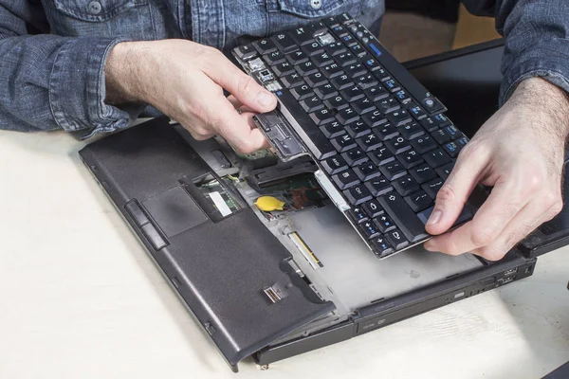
Query: The laptop at 292,227 less wide than 0.15 m? Yes or no?
Result: No
Query: What depth does the camera see the laptop at 292,227 at? Reply in plain English.
Result: Roughly 0.920 m from the viewpoint.
